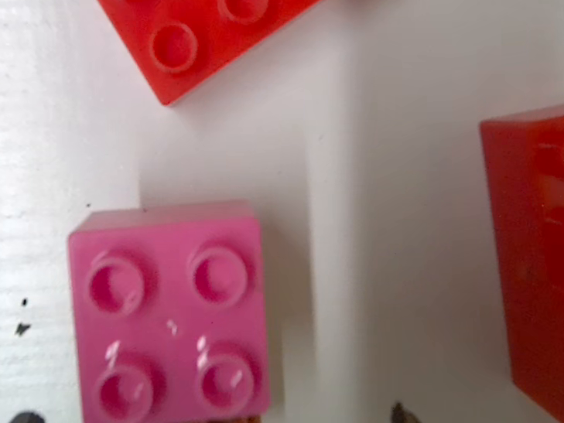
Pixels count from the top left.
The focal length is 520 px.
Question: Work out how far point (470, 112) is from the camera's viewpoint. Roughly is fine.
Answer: about 13 cm

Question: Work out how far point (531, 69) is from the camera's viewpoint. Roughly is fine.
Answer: about 13 cm

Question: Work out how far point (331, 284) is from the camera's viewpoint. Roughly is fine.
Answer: about 13 cm

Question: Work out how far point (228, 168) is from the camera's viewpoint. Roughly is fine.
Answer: about 12 cm

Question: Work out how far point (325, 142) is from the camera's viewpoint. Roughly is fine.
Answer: about 12 cm

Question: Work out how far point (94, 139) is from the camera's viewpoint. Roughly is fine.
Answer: about 11 cm

